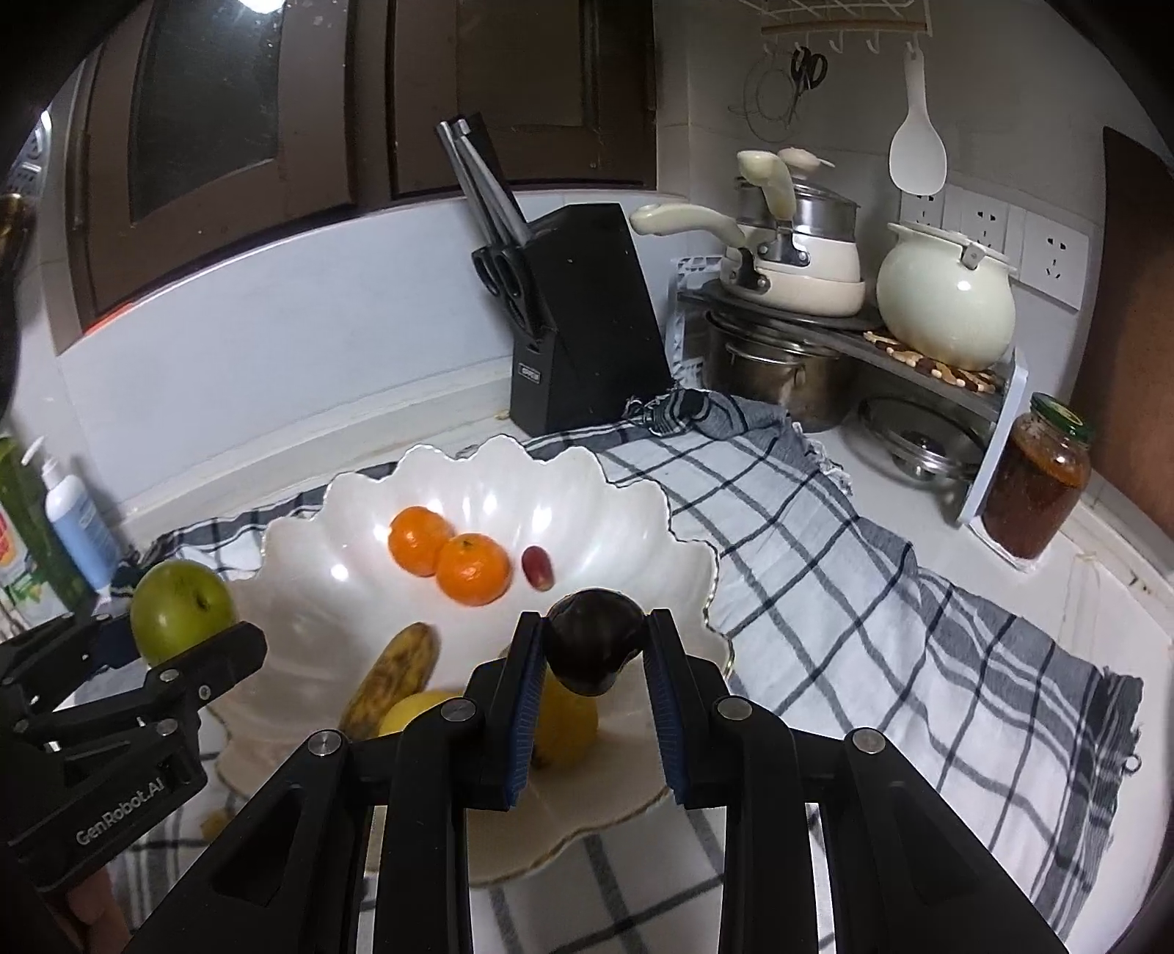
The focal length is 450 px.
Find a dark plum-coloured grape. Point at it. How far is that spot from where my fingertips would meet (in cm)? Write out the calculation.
Where the fingertips would meet: at (597, 629), depth ≈ 12.9 cm
Dark plum-coloured grape: at (593, 630), depth ≈ 10.9 cm
Ahead = object depth - fingertip depth = 10.9 - 12.9 = -2.0 cm
Right of the fingertips ≈ -0.1 cm
Down from the fingertips ≈ -0.5 cm
Distance = √(ahead² + right² + down²) = √((-2.0)² + (-0.1)² + (-0.5)²) = 2.1 cm
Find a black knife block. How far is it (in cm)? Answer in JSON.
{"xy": [596, 356], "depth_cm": 41.4}
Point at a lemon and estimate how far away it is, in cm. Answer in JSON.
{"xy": [569, 720], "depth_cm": 18.2}
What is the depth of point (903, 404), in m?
0.439
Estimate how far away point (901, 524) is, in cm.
34.7
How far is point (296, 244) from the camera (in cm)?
30.2
